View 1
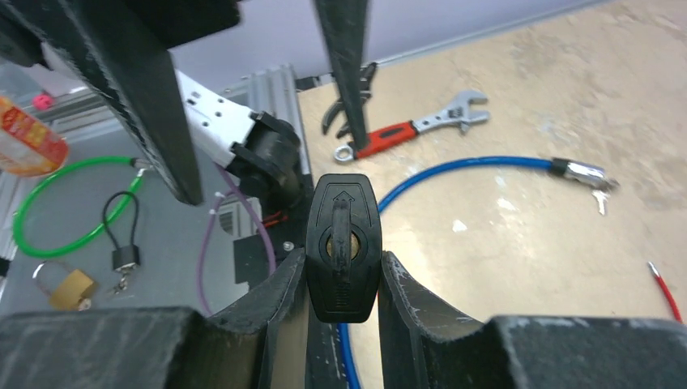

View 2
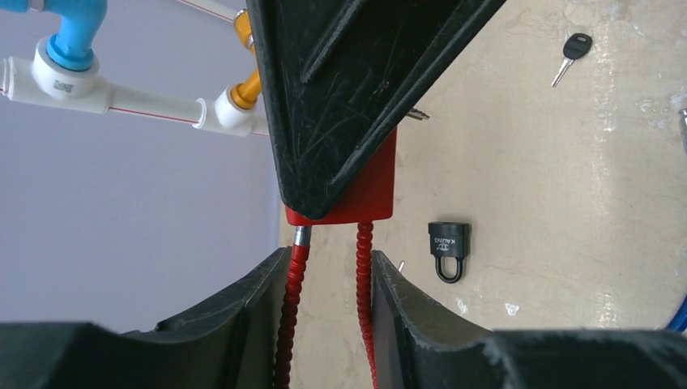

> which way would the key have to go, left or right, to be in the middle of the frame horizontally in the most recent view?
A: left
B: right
A
